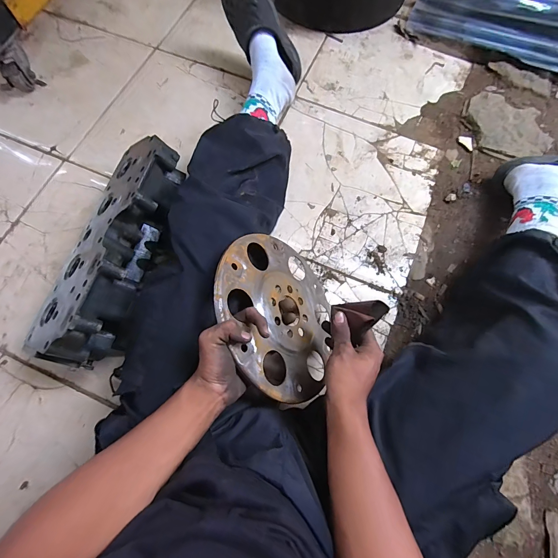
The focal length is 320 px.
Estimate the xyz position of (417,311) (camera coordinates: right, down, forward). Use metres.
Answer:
(0.280, 0.065, 0.644)

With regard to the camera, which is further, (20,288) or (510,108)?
(510,108)

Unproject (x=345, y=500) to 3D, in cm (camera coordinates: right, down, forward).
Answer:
(7.2, 24.2, 34.9)

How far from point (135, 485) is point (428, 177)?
0.794 metres

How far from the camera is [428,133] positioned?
79.4cm

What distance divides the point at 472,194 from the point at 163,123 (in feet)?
2.447

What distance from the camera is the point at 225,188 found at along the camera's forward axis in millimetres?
565

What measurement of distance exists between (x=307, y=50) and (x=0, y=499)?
115.5cm

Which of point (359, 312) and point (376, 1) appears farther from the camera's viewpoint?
point (376, 1)

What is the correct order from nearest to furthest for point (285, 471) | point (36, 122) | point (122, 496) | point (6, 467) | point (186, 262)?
point (122, 496), point (285, 471), point (186, 262), point (6, 467), point (36, 122)

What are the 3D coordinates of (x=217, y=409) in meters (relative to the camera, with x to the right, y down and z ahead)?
(-0.076, 0.161, 0.393)

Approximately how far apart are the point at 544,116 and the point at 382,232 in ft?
1.770

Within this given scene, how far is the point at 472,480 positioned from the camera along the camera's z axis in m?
0.371

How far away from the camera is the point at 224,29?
0.870m

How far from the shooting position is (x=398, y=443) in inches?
15.98

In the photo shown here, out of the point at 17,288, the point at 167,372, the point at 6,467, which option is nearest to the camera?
the point at 167,372

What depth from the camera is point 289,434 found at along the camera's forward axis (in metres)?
0.419

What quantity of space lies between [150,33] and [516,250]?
3.351 ft

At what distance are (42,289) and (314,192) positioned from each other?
0.602 metres

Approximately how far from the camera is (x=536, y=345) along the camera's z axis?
1.327ft

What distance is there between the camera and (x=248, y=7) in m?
0.707

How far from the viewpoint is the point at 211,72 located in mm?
827

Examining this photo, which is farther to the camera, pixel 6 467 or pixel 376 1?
pixel 376 1
